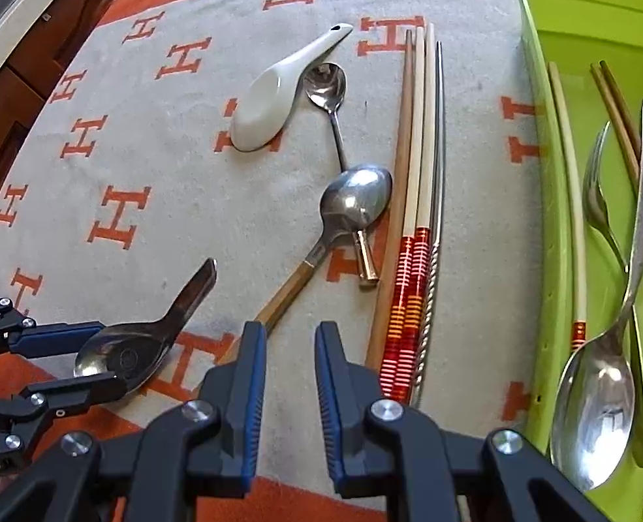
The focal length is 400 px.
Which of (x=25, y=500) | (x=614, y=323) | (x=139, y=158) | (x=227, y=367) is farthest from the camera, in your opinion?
(x=139, y=158)

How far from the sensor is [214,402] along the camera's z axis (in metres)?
0.085

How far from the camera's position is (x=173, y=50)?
302mm

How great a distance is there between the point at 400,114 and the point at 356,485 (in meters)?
0.192

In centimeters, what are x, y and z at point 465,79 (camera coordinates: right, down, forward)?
(8.8, -10.5, 20.8)

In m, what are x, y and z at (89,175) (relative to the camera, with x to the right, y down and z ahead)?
(-0.183, -0.065, 0.271)

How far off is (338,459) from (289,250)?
134 mm

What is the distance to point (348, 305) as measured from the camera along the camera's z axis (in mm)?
182

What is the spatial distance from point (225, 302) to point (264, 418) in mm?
62

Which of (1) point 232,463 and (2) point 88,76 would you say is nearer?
(1) point 232,463

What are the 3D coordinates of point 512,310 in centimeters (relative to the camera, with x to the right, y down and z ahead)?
(8.4, 2.3, 16.0)

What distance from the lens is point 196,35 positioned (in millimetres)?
300

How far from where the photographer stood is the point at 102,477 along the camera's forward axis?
0.064 m

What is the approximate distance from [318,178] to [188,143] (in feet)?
0.330

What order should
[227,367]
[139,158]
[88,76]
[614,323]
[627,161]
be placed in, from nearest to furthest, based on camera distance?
[227,367], [614,323], [627,161], [139,158], [88,76]

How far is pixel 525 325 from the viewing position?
0.512ft

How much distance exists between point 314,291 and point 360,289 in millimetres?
22

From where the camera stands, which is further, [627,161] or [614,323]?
[627,161]

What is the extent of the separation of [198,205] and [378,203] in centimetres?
10.7

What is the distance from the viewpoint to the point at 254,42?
27.1cm

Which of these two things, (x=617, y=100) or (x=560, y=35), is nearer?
(x=617, y=100)

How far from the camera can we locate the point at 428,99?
20.5cm

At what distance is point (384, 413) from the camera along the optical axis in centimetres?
8.2
